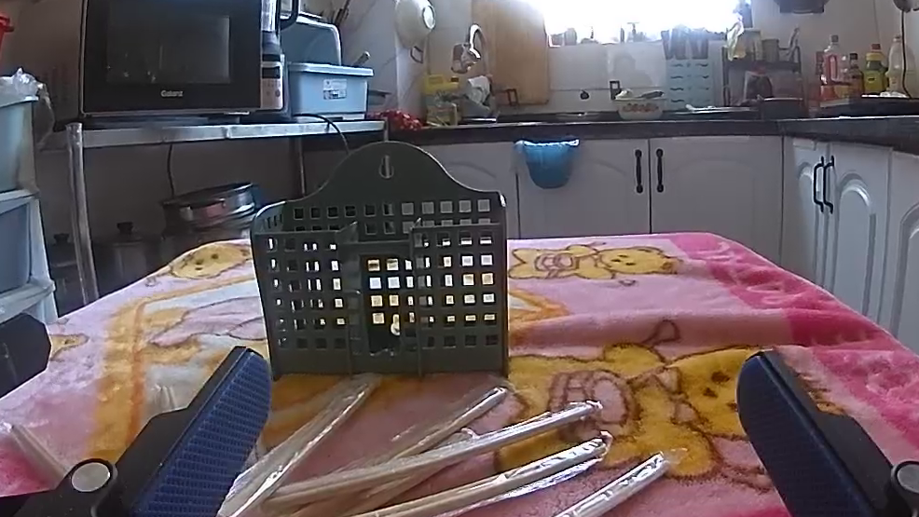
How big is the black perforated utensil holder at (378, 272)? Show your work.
Actual span ≈ 17.2 cm
Opposite edges: (378, 143), (380, 372)
Span in pixels = √((380 - 378)² + (372 - 143)²) = 229 px
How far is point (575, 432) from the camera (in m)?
0.298
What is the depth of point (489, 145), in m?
1.785
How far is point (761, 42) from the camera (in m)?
1.945
